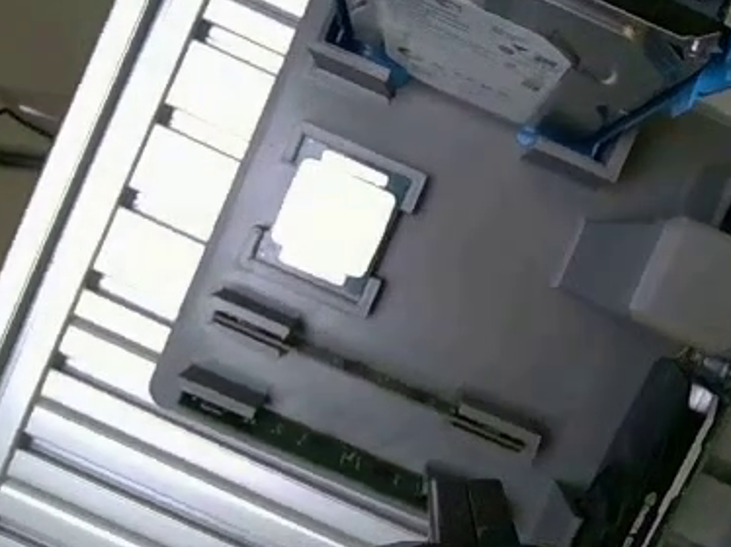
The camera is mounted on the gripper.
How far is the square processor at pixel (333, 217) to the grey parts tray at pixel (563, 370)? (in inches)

4.6 inches

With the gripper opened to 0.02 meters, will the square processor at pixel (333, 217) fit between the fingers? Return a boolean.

false

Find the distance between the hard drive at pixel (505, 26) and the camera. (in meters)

0.206 meters

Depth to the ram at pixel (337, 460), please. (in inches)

12.6 inches

